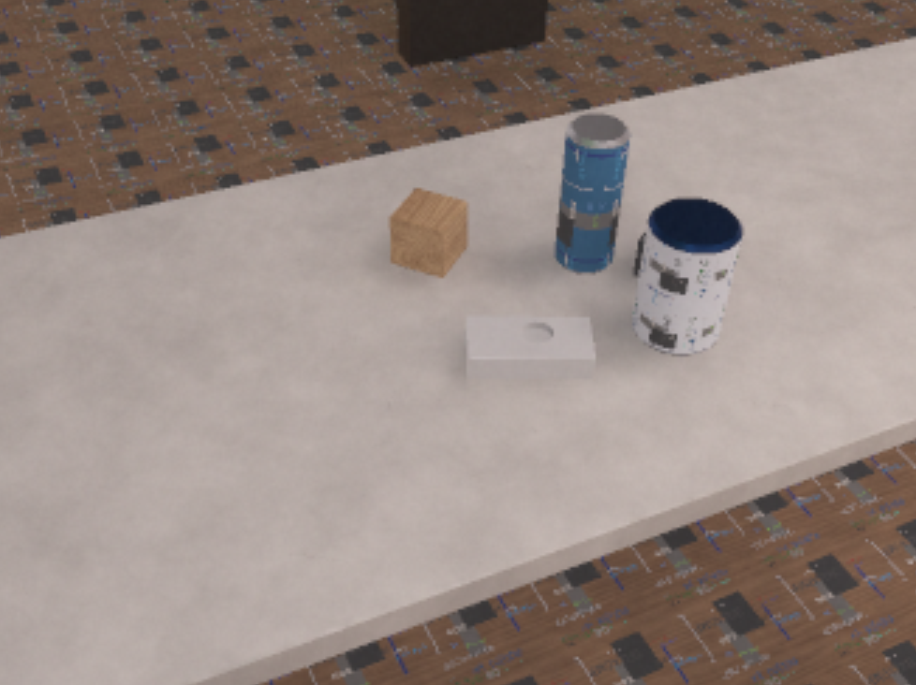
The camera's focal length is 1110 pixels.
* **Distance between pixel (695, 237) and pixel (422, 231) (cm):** 24
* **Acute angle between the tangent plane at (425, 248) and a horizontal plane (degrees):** 90
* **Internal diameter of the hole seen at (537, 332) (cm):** 3
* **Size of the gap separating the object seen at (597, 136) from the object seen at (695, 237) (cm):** 6
